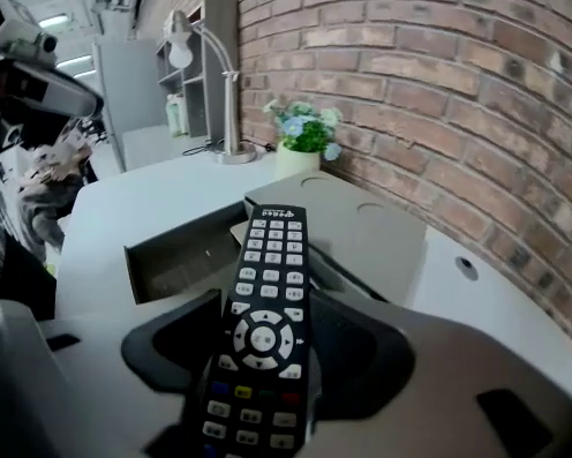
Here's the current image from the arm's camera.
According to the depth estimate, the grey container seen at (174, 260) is 20 centimeters from the camera.
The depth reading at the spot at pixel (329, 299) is 9 centimeters.
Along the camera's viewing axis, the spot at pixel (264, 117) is 53 centimeters out.
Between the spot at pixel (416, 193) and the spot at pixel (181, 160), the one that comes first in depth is the spot at pixel (416, 193).
